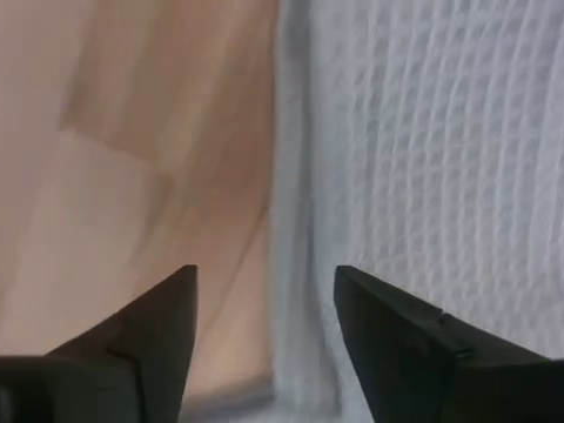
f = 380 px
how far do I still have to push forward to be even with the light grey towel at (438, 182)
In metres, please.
0.043 metres

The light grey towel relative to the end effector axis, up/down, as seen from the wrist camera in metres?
up: 0.017 metres

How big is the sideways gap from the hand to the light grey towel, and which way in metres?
right: 0.068 metres

